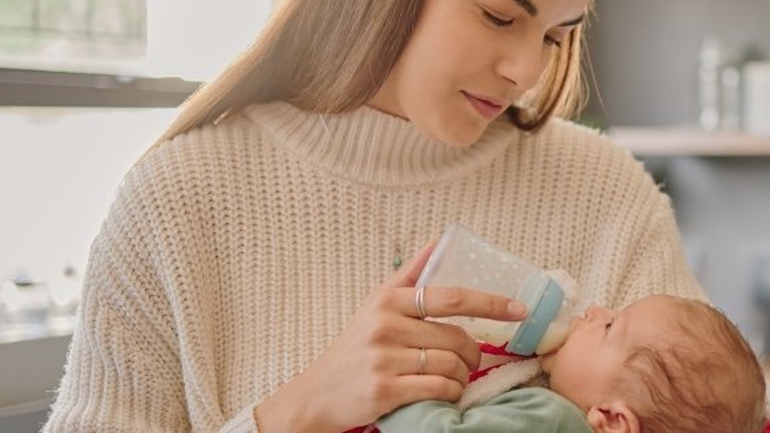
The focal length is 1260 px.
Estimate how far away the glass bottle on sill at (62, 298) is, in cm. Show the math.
Opposite edges: (70, 262), (65, 332)
Real size: about 15.9 cm
Size in pixels = sqrt((70 - 65)^2 + (332 - 262)^2) = 70 px
Depth = focal length * real size / size in pixels = 1260 * 15.9 / 70 = 286.2 cm
